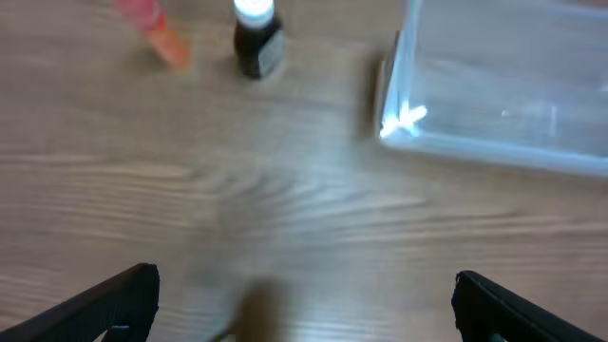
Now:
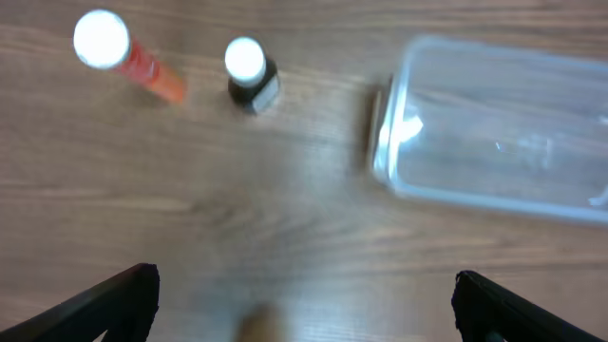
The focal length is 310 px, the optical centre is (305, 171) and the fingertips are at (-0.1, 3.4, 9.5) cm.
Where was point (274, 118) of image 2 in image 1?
[278, 84]
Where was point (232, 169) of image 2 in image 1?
[234, 134]
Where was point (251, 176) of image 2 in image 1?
[253, 141]
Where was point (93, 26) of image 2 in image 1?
out of view
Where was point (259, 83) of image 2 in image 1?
[266, 29]
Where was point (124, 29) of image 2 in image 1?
out of view
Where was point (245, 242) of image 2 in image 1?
[246, 211]
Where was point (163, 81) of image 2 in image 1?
[167, 40]
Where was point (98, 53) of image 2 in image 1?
out of view
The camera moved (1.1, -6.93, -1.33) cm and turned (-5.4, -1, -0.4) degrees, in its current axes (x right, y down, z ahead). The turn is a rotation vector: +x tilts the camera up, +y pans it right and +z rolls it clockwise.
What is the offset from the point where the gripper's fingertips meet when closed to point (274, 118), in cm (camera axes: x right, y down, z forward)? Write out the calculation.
In image 1: (278, 84)
Lens distortion: small
With the camera's turn undone = (278, 84) rotated by (5.4, 1, 0.4) degrees = (283, 51)
Parallax in y = 51 − 118 = -67 px
Pixels from centre = 51 − 171 = -120 px
Depth = (focal length × move down − pixels from centre × move ahead) ÷ parallax = (310 × (-6.93) − (-120) × (-1.33)) ÷ (-67) = (-2148.3 − 159.6) ÷ (-67) = -2307.9 ÷ (-67) = 34.4 cm
Right of the camera = (x − centre x) × depth ÷ focal length = (274 − 305) × 34.4 ÷ 310 = -3.4 cm
Down from the camera = (y − centre y) × depth ÷ focal length = (118 − 171) × 34.4 ÷ 310 = -5.9 cm
From the fingertips = (right, down, depth) − fingertips = (-3.4, -5.9, 34.4) − (-0.1, 3.4, 9.5) = (-3.3, -9.3, 24.9) cm
Is that point where the fingertips would close? no
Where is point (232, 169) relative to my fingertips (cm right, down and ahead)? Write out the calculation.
In image 1: (234, 134)
Lens distortion: small
With the camera's turn undone = (234, 134) rotated by (5.4, 1, 0.4) degrees = (239, 104)
Parallax in y = 104 − 169 = -65 px
Pixels from centre = 104 − 171 = -67 px
Depth = (focal length × move down − pixels from centre × move ahead) ÷ parallax = (310 × (-6.93) − (-67) × (-1.33)) ÷ (-65) = (-2148.3 − 89.11) ÷ (-65) = -2237.41 ÷ (-65) = 34.4 cm
Right of the camera = (x − centre x) × depth ÷ focal length = (232 − 305) × 34.4 ÷ 310 = -8.1 cm
Down from the camera = (y − centre y) × depth ÷ focal length = (169 − 171) × 34.4 ÷ 310 = -0.2 cm
From the fingertips = (right, down, depth) − fingertips = (-8.1, -0.2, 34.4) − (-0.1, 3.4, 9.5) = (-8.0, -3.6, 24.9) cm
Is that point where the fingertips would close? no
